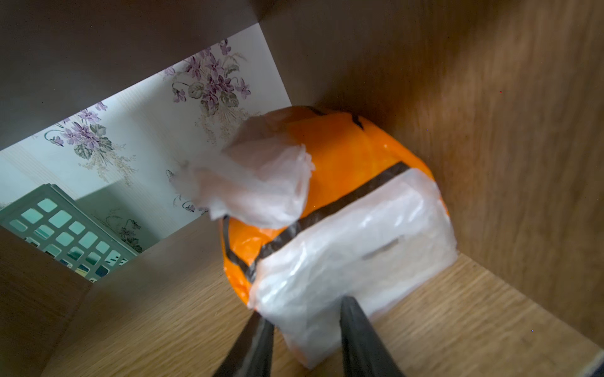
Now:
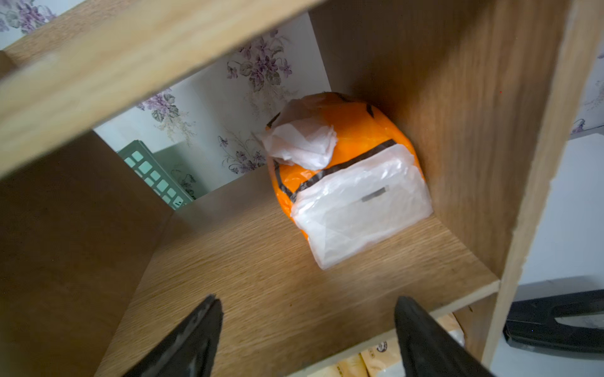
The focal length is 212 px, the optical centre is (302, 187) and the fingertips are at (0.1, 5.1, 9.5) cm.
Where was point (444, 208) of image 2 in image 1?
[480, 242]
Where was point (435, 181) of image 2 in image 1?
[466, 205]
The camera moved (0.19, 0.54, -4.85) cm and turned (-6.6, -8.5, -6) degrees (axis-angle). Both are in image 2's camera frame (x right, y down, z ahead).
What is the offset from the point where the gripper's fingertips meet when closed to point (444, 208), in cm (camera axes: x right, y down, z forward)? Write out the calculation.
Same point in image 1: (480, 242)
Lens distortion: small
Without the rotation = (480, 242) rotated by (6.6, 8.5, 6) degrees = (528, 245)
Disparity in x = 528 - 444 = 84 px
Pixels from centre = 528 - 302 = 226 px
Depth = (focal length · move right - pixels from centre · move ahead) / disparity = (212 · 0.19 - 226 · (-4.85)) / 84 = (40.28 - (-1096.1)) / 84 = 1136.38 / 84 = 13.5 cm
Right of the camera = (x - centre x) · depth / focal length = (444 - 302) · 13.5 / 212 = 9.0 cm
Down from the camera = (y - centre y) · depth / focal length = (208 - 187) · 13.5 / 212 = 1.3 cm
From the fingertips = (right, down, depth) - fingertips = (9.0, 1.3, 13.5) - (0.1, 5.1, 9.5) = (8.9, -3.8, 4.0) cm
Would closing now pinch that exact spot? no
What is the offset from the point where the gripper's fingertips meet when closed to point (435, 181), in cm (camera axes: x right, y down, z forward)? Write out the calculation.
Same point in image 1: (466, 205)
Lens distortion: small
Without the rotation = (466, 205) rotated by (6.6, 8.5, 6) degrees = (519, 202)
Disparity in x = 519 - 435 = 84 px
Pixels from centre = 519 - 302 = 217 px
Depth = (focal length · move right - pixels from centre · move ahead) / disparity = (212 · 0.19 - 217 · (-4.85)) / 84 = (40.28 - (-1052.45)) / 84 = 1092.73 / 84 = 13.0 cm
Right of the camera = (x - centre x) · depth / focal length = (435 - 302) · 13.0 / 212 = 8.2 cm
Down from the camera = (y - centre y) · depth / focal length = (181 - 187) · 13.0 / 212 = -0.4 cm
From the fingertips = (right, down, depth) - fingertips = (8.2, -0.4, 13.0) - (0.1, 5.1, 9.5) = (8.1, -5.5, 3.5) cm
Would closing now pinch that exact spot? no
